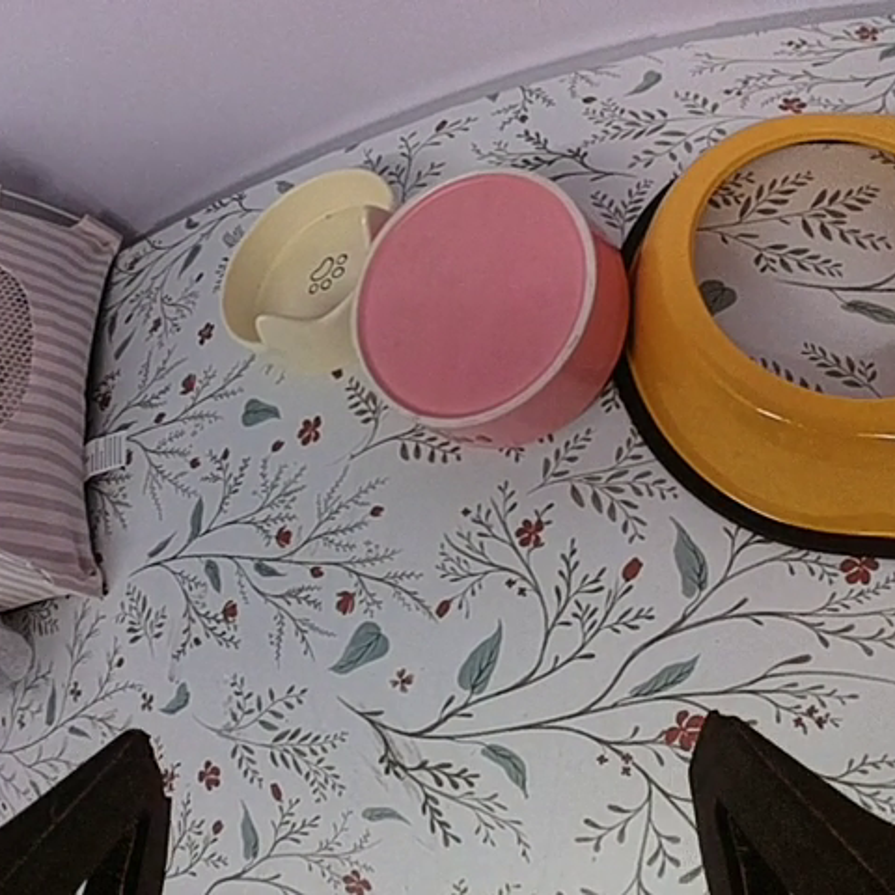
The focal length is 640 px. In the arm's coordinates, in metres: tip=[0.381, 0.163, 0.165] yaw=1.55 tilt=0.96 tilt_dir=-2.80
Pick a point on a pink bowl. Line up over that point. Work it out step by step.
Pink bowl: at (491, 308)
Going straight down, the gripper lands at: (617, 726)
Offset right in the image ≈ -0.023 m
Offset up in the image ≈ 0.169 m
Image right, in the arm's axes = (cos(yaw), sin(yaw)) = (cos(1.55), sin(1.55)) = (0.021, 1.000)
Image up, in the arm's axes = (-sin(yaw), cos(yaw)) = (-1.000, 0.021)
Move = offset right × image right + offset up × image up = -0.023 × (0.021, 1.000) + 0.169 × (-1.000, 0.021) = (-0.169, -0.019) m
Target = tip + move = (0.381, 0.163) + (-0.169, -0.019) = (0.212, 0.144) m
Length of the move = √((-0.169)² + (-0.019)²) = 0.170 m
Lined up before moving (within 0.02 m)? 0.170 ≥ 0.02, so no
